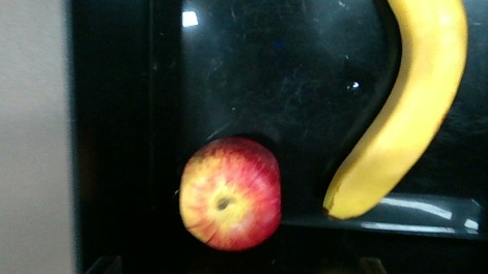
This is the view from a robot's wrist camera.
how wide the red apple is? 6.3 centimetres
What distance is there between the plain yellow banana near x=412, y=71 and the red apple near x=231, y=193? 13.6 centimetres
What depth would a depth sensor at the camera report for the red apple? 24.5 centimetres
